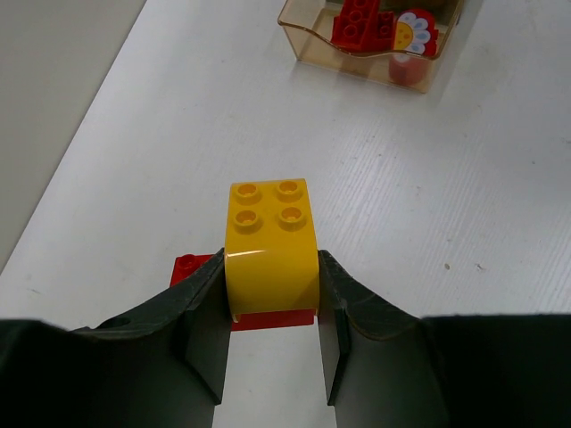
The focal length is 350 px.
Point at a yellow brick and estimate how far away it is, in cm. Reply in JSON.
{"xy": [270, 249], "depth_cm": 11.8}
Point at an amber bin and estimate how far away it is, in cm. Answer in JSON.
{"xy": [306, 20], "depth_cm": 37.9}
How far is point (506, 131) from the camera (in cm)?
32.7
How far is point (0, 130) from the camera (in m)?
0.384
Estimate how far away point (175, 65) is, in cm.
44.0
